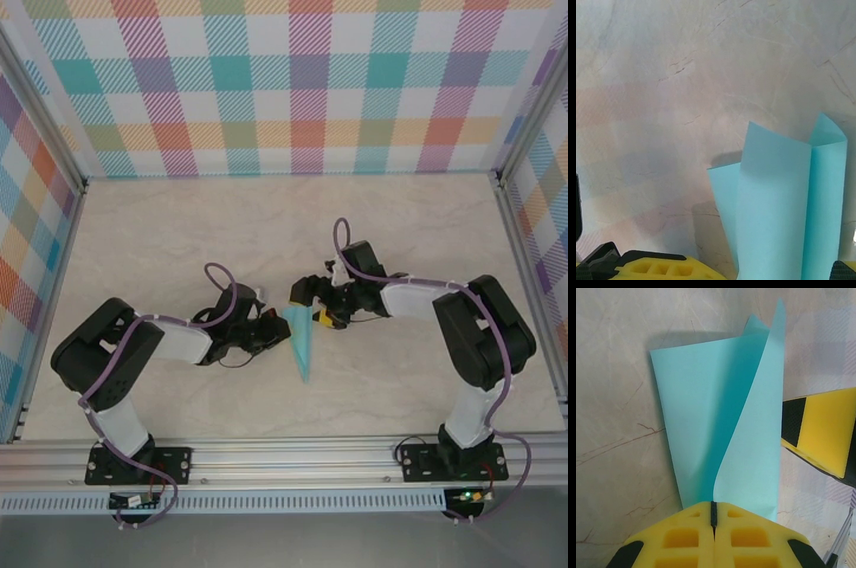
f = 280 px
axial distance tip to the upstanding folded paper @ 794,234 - 1 centimeter.
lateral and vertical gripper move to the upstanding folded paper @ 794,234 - Right by 3 centimeters, up by 1 centimeter.
